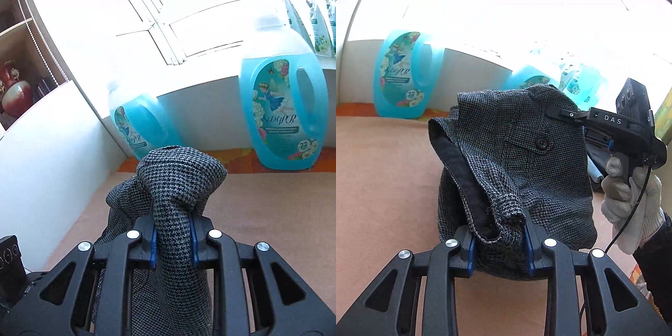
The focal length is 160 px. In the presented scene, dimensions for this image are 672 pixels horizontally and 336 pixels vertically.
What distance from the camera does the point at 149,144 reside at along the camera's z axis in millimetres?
394

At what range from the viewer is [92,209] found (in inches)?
18.25

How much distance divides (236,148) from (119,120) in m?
0.30

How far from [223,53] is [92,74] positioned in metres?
0.75

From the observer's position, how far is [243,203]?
0.828ft

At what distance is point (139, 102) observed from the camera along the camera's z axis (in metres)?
0.34

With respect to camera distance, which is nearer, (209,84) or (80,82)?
(209,84)

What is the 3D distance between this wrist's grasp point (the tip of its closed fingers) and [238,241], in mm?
152

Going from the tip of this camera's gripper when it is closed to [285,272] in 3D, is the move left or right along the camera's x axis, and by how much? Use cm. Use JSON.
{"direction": "right", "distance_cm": 4.8}

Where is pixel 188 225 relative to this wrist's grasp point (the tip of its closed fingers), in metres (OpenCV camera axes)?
(0.008, -0.001, -0.046)

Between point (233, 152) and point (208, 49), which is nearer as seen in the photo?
point (233, 152)

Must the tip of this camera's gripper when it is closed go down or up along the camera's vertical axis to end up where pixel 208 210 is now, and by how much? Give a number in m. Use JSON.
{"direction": "down", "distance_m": 0.045}

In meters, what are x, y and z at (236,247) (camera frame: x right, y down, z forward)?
(0.032, 0.038, 0.064)

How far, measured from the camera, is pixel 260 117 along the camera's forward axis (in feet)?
0.70

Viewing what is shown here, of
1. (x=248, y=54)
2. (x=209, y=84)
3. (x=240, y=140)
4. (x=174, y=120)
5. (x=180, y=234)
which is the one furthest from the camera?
(x=174, y=120)

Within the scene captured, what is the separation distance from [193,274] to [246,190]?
0.24 metres

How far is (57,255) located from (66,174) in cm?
27.7

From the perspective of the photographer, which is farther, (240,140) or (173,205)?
(240,140)

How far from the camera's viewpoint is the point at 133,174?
51.6cm

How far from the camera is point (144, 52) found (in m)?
0.78

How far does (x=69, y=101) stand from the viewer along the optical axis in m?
0.44

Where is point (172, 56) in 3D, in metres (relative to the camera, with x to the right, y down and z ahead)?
(0.025, -0.763, 0.896)

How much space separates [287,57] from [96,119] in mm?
593

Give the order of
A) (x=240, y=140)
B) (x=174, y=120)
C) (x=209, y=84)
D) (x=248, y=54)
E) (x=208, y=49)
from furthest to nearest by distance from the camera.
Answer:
(x=208, y=49)
(x=174, y=120)
(x=240, y=140)
(x=209, y=84)
(x=248, y=54)

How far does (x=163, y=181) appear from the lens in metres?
0.09

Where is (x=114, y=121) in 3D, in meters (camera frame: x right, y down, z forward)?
(-0.143, -0.123, 0.396)

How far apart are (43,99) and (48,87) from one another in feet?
0.51
